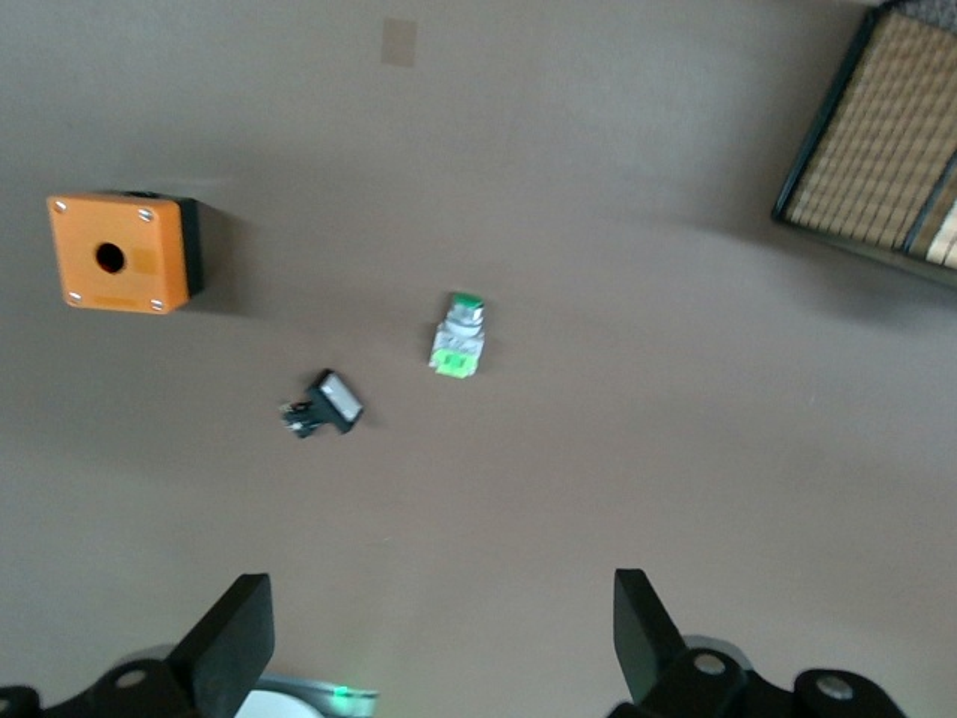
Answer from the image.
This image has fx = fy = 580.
Range to the green-tipped switch, in centimetres? Answer: 46.7 cm
If you measured the green-tipped switch with a tape, what would you get along its longest side, in centimetres? Answer: 6.9 cm
Give your best guess for how wide the green-tipped switch is. (in centimetres) Answer: 3.9 cm
